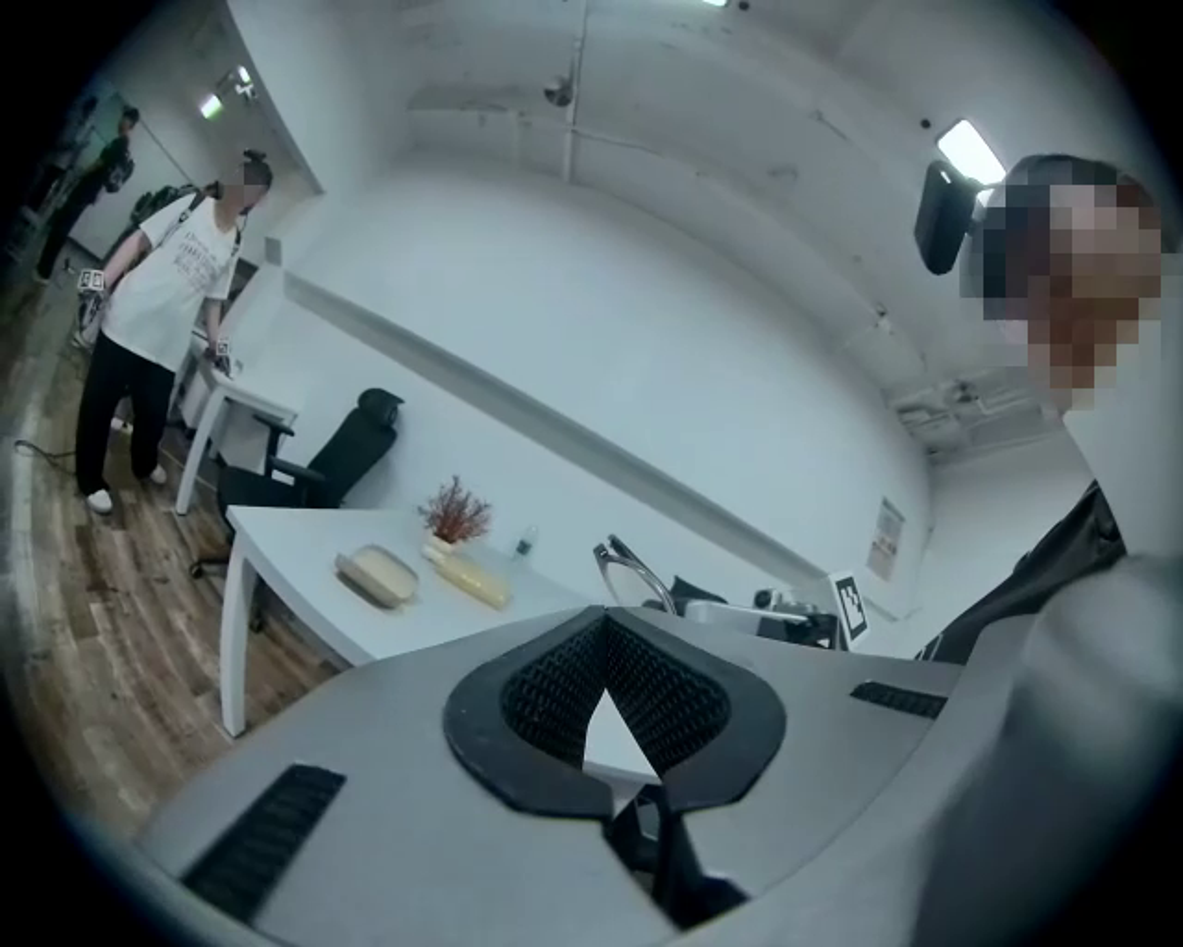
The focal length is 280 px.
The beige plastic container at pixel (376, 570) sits 498 mm from the camera.
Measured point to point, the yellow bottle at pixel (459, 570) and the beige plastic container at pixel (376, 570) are 267 mm apart.
